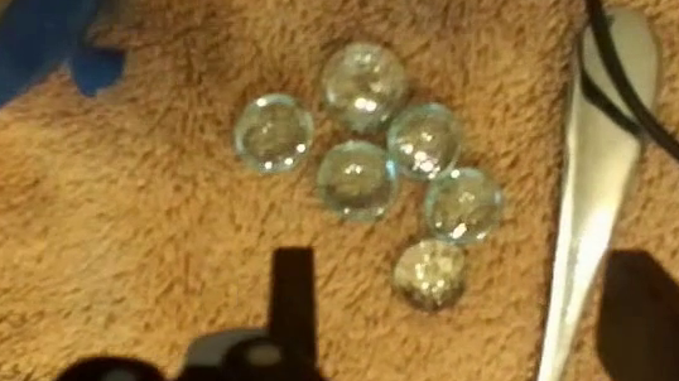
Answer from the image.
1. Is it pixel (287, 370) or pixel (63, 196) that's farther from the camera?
pixel (63, 196)
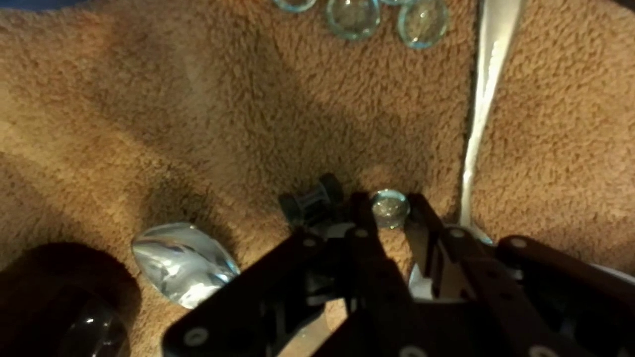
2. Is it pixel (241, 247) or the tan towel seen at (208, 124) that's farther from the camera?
pixel (241, 247)
